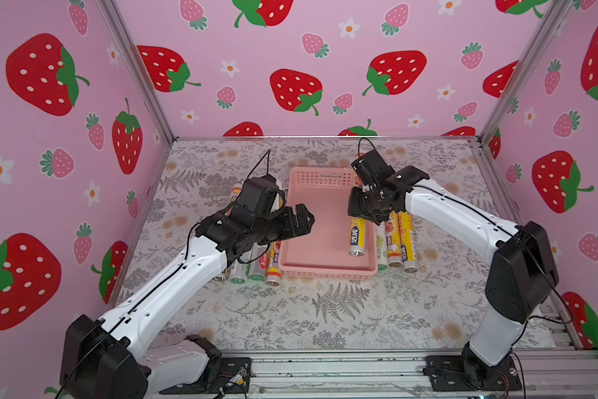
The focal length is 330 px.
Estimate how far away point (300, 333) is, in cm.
81.6
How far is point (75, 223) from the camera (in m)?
0.79
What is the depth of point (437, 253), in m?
0.95
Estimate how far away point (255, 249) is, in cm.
91.9
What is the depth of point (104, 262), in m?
0.89
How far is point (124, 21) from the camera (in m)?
0.92
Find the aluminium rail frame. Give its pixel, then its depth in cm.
(277, 375), 76.7 cm
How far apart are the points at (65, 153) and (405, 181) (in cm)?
74.5
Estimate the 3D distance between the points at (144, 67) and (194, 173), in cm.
36.6
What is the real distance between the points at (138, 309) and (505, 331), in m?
0.57
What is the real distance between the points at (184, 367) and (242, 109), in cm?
82.0
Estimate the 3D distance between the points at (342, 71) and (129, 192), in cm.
76.1
